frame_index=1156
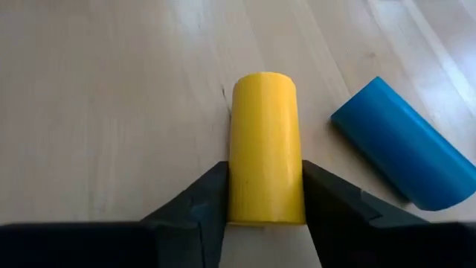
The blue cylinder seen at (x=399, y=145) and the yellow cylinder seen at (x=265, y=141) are 6 cm apart.
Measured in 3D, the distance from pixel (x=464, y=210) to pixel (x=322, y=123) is 8 cm.
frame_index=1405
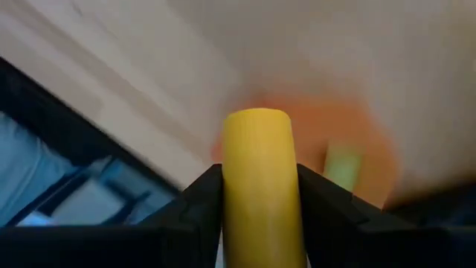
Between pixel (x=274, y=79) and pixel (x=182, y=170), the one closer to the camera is pixel (x=274, y=79).
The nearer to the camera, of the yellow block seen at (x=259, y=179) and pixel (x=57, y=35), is the yellow block seen at (x=259, y=179).
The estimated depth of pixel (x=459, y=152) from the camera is 20 cm.
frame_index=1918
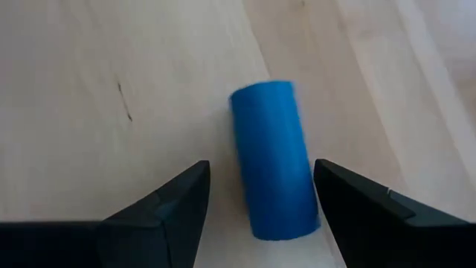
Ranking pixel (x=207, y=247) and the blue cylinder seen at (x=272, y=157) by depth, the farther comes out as pixel (x=207, y=247).
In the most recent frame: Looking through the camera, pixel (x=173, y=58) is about 13 cm away.
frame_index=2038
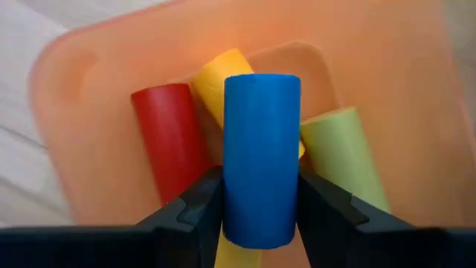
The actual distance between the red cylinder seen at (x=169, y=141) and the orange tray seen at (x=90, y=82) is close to 7 cm.
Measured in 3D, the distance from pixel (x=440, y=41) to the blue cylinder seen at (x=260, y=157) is 13 cm.
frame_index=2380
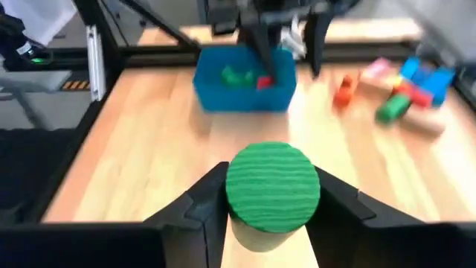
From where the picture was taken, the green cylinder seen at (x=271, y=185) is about 8 cm away.
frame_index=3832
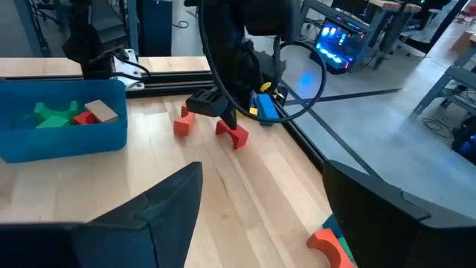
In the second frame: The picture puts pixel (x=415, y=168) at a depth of 22 cm.
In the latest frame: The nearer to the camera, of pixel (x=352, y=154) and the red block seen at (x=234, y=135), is the red block seen at (x=234, y=135).
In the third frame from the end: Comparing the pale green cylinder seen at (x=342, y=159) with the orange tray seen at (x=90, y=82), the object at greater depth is the orange tray.
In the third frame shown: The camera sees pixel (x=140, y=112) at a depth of 12 cm.
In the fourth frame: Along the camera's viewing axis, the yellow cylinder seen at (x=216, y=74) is 11 cm out.
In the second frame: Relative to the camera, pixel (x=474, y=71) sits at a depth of 17 cm.
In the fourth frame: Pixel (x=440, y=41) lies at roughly 13 cm from the camera.
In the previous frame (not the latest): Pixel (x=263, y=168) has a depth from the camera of 8 cm.
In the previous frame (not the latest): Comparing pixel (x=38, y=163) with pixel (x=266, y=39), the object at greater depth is pixel (x=38, y=163).
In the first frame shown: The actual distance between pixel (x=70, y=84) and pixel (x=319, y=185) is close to 12 cm.
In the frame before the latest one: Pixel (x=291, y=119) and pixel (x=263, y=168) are 39 cm apart.
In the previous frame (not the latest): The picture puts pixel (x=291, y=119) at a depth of 45 cm.
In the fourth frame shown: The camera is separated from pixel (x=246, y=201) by 8 cm.
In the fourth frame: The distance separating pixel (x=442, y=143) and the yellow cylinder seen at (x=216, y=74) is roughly 14 cm.
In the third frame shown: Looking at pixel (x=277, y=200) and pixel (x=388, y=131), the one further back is pixel (x=388, y=131).
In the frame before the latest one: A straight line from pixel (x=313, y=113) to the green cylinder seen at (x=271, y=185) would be 41 cm long.
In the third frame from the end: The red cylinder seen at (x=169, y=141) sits 12 cm from the camera.
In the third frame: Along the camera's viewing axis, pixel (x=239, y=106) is 10 cm out.
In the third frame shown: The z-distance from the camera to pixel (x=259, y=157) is 9 cm.
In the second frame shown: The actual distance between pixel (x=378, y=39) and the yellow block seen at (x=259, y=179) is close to 15 cm.
